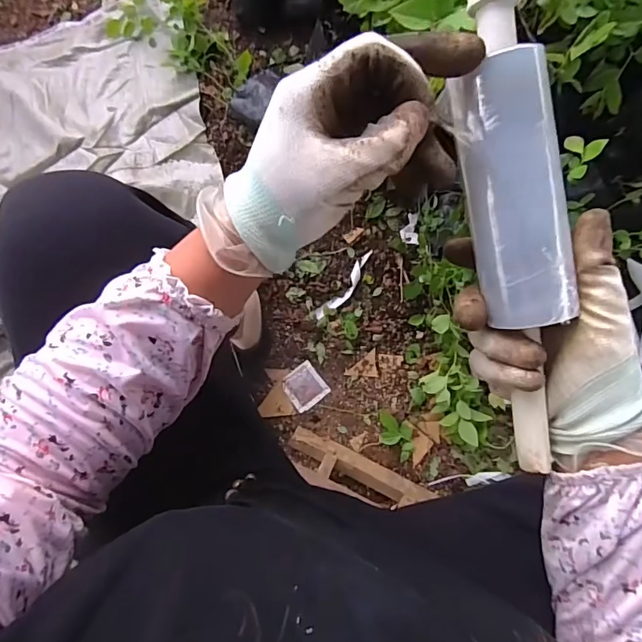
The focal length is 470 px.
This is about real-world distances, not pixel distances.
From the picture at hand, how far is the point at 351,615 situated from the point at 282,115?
0.752 feet

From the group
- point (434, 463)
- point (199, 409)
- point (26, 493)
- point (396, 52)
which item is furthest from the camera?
point (434, 463)

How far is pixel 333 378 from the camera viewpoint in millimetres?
831

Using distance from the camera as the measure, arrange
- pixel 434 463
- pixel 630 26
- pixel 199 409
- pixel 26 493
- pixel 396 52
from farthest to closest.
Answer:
pixel 434 463 > pixel 630 26 > pixel 199 409 > pixel 26 493 > pixel 396 52

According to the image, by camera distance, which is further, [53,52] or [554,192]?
[53,52]

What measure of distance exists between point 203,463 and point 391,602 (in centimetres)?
25.1

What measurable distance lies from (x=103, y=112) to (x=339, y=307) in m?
0.539

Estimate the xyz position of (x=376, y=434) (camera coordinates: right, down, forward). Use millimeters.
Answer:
(95, 194, 810)

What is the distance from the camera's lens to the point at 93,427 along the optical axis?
27.6 cm

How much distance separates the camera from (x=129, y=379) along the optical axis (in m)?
0.270

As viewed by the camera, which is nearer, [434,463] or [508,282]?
[508,282]

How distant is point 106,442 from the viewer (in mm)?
284

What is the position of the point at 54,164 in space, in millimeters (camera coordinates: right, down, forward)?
(-447, -263, 791)

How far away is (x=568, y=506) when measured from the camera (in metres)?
0.305

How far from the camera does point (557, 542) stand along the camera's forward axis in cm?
32.0

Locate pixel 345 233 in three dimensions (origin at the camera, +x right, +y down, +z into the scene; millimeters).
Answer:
(44, -154, 832)

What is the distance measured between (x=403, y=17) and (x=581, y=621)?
22.85 inches

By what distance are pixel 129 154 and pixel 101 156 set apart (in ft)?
0.149

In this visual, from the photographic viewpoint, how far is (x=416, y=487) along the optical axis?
779 mm

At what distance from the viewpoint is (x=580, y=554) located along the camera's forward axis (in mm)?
300

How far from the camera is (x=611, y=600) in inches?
11.53

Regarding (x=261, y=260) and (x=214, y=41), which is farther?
(x=214, y=41)

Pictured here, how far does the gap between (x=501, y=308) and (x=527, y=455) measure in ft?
0.326
